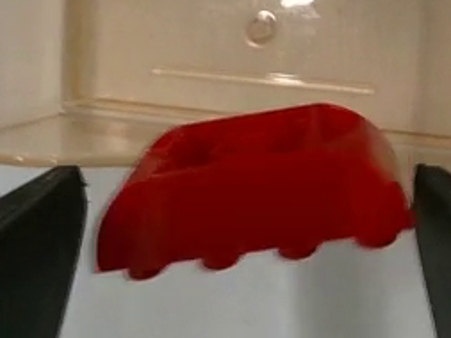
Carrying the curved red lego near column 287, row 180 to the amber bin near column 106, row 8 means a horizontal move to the left in the frame.
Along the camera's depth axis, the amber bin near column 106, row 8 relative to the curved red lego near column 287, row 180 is farther.
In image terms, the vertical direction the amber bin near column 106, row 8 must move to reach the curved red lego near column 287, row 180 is down.
